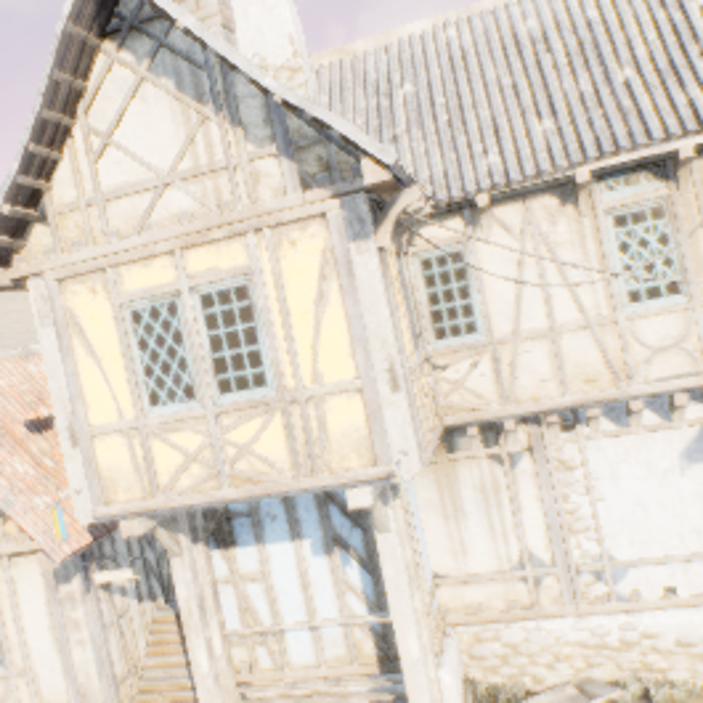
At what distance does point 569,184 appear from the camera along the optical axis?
11678 millimetres

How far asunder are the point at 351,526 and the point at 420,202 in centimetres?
441

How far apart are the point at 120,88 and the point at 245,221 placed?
6.96 ft

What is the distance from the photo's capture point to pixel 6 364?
14.4 metres

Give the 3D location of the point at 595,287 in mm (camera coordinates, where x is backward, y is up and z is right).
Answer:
(-11755, 828, 3038)

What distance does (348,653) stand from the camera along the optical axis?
11618 mm

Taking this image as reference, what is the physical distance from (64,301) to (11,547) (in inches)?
176

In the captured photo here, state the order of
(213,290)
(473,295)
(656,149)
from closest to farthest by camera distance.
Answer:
(213,290) → (656,149) → (473,295)

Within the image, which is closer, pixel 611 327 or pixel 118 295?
pixel 118 295

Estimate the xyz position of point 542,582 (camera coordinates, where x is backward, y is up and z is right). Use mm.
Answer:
(-12723, -3279, 2592)

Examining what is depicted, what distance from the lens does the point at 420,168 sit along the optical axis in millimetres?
11969

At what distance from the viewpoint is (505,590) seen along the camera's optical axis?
12807mm

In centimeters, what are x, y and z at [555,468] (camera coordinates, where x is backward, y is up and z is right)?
(-1258, -163, 274)

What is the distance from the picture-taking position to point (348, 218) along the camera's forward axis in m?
9.06

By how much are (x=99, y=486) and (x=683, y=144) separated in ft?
26.7

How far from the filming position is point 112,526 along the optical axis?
12.2m

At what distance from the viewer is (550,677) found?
12.6 metres

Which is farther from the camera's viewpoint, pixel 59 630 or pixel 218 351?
pixel 59 630

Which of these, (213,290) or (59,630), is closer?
(213,290)

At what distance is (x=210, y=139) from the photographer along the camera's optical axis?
30.1 feet

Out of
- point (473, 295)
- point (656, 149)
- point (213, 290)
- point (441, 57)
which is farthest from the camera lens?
point (441, 57)

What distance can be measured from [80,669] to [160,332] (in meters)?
5.88

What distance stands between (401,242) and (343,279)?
2.00 m
